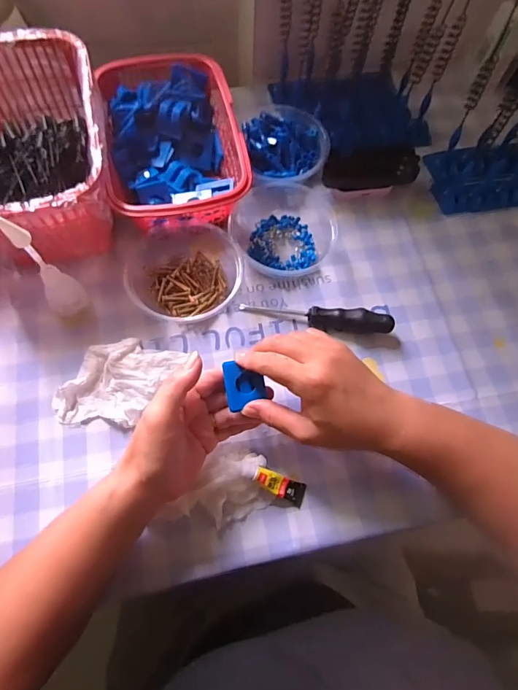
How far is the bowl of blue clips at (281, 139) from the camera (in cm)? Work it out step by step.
Endpoints: (246, 144), (330, 144)
Physical size ~ 10.1 cm
Size in pixels = 330 - 246 = 84 px
Focal length ~ 410 px
Distance = focal length * physical size / size in pixels = 410 * 10.1 / 84 = 49.3 cm
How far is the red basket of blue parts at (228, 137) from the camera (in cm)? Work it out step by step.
Endpoints: (174, 53), (174, 221)
Physical size ~ 18.8 cm
Size in pixels = 221 - 53 = 168 px
Distance = focal length * physical size / size in pixels = 410 * 18.8 / 168 = 45.9 cm
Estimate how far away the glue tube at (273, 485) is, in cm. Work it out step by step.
Endpoints: (242, 461), (303, 498)
Physical size ~ 6.4 cm
Size in pixels = sqrt((303 - 242)**2 + (498 - 461)**2) = 71 px
Distance = focal length * physical size / size in pixels = 410 * 6.4 / 71 = 37.0 cm
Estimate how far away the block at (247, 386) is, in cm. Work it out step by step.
Endpoints: (233, 360), (233, 412)
Physical size ~ 4.5 cm
Size in pixels = 412 - 360 = 52 px
Distance = focal length * physical size / size in pixels = 410 * 4.5 / 52 = 35.5 cm
